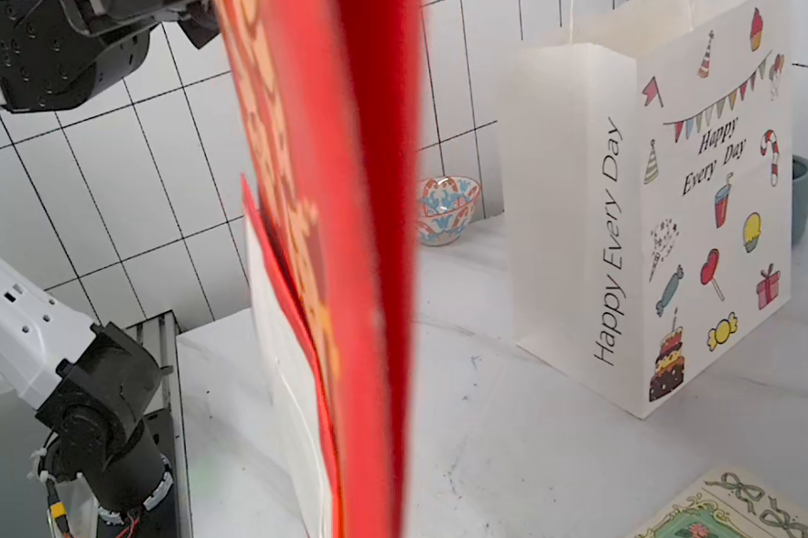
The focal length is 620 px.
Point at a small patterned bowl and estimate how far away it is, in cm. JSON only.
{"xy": [447, 210], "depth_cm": 79.6}
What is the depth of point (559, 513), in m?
0.44
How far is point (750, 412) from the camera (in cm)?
47.1
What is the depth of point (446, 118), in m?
0.81
